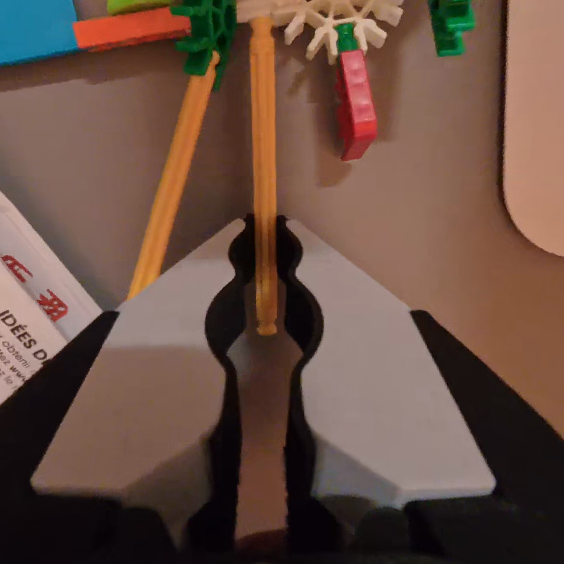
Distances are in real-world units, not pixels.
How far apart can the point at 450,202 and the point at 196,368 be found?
0.373 feet

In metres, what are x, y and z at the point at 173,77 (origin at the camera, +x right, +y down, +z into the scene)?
(-0.033, -0.063, 0.142)

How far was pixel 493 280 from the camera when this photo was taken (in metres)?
0.17

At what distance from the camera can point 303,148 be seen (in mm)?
151

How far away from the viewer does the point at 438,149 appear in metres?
0.15

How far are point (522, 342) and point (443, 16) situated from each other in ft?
0.39

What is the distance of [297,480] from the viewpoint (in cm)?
18.5

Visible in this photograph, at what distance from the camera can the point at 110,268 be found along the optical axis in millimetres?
158

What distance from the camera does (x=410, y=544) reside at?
0.194ft

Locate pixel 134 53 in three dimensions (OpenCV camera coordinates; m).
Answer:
(-0.044, -0.069, 0.139)

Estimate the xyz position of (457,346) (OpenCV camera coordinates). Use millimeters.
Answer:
(32, 11, 88)

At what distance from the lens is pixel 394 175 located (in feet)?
0.51

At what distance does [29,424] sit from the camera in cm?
7.1

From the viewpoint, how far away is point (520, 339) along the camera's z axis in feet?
0.58

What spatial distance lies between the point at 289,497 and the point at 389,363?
126 mm
